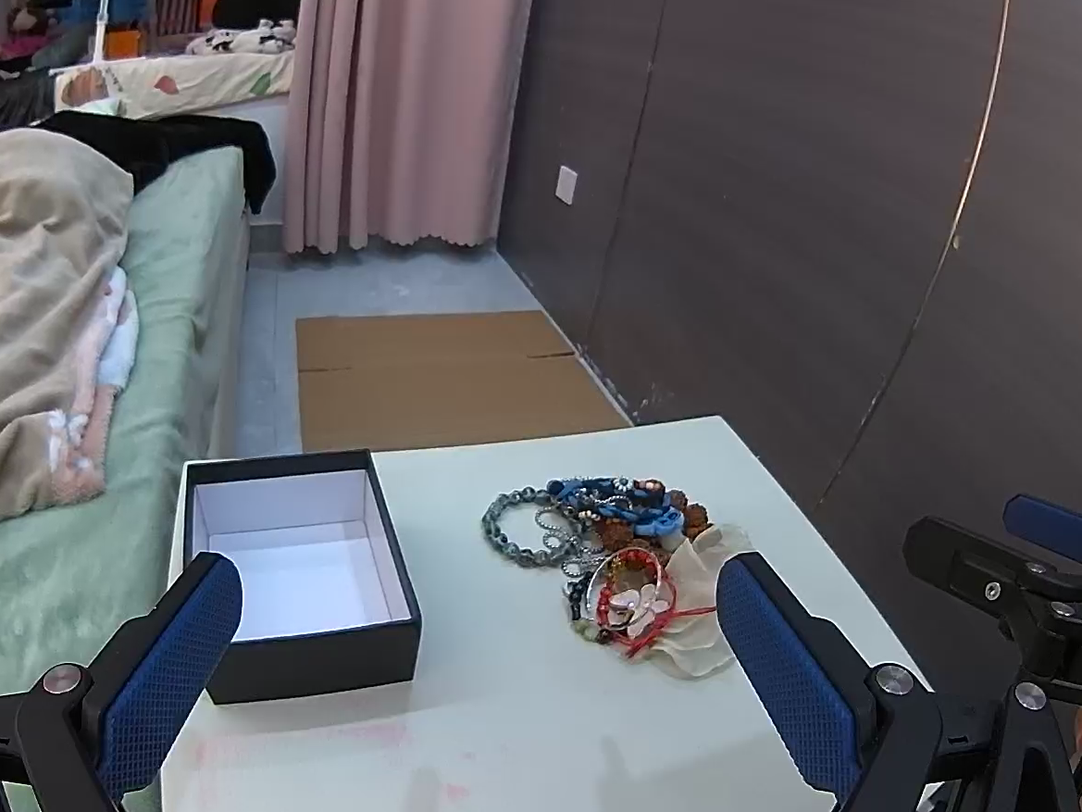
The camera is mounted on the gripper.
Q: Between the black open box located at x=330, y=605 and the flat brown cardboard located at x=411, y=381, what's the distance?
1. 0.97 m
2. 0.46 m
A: 1. 0.97 m
